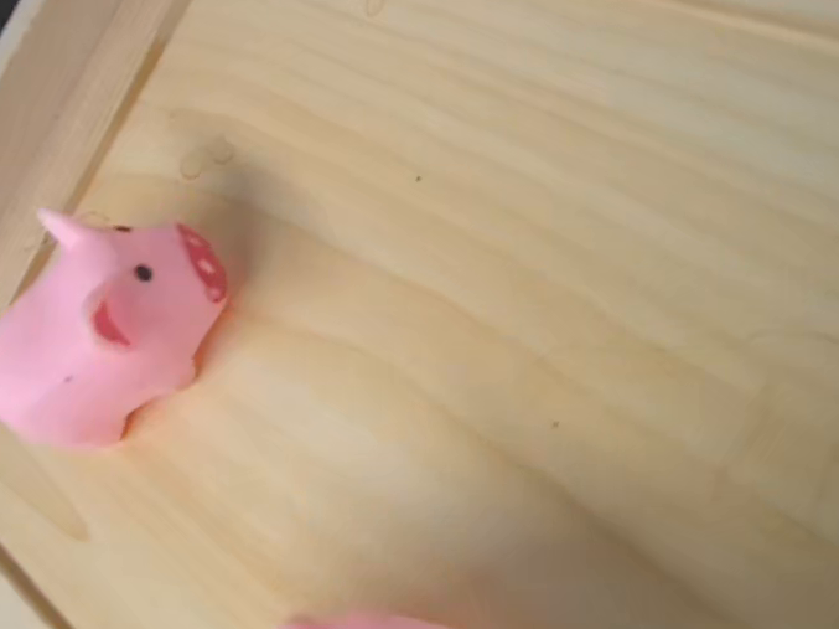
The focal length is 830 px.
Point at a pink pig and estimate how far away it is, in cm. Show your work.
Position in the image: (94, 340)
Edge pixels: (56, 445), (143, 230)
Apparent size = sqrt((143 - 56)^2 + (445 - 230)^2) = 232 px
Physical size: about 4.0 cm
Depth = focal length * physical size / apparent size = 830 * 4.0 / 232 = 14.3 cm
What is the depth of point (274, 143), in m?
0.167
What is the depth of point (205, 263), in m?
0.152
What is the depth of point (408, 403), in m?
0.136
